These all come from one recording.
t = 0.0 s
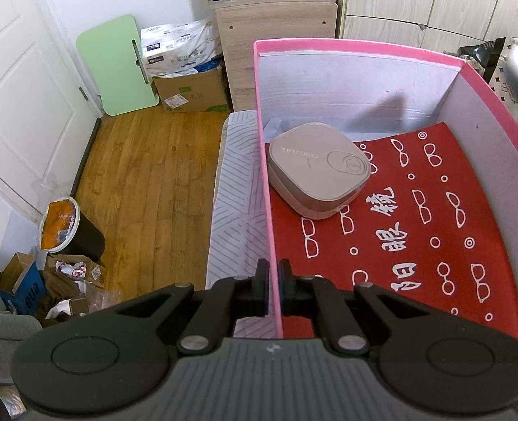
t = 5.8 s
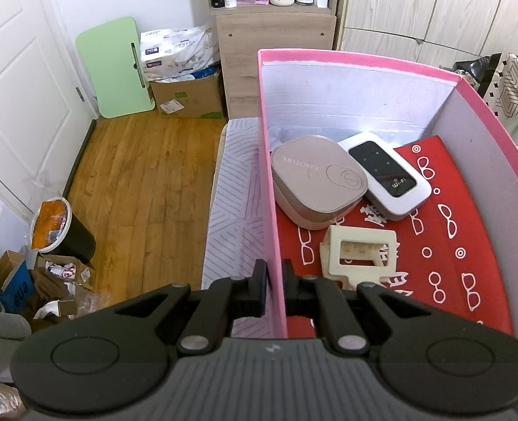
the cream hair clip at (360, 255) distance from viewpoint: 17.7 centimetres
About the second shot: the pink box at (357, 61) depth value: 18.8 centimetres
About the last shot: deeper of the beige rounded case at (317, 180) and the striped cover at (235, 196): the striped cover
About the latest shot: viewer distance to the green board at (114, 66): 115.3 centimetres
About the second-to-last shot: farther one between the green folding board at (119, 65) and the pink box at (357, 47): the green folding board
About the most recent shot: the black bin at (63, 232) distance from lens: 76.1 centimetres
